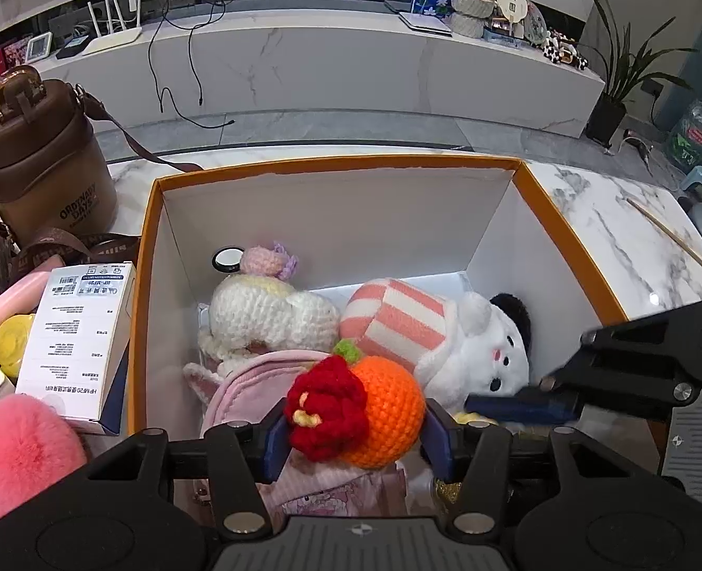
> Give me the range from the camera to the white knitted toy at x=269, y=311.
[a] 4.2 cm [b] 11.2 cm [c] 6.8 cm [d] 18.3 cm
d
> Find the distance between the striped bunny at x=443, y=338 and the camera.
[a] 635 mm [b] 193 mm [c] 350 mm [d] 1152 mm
b
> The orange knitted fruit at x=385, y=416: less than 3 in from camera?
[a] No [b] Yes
a
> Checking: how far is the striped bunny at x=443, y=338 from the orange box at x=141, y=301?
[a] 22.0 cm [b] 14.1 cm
b
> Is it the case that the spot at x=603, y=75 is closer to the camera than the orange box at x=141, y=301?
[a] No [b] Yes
a
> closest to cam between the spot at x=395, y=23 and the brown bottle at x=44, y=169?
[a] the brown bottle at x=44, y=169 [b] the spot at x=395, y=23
a
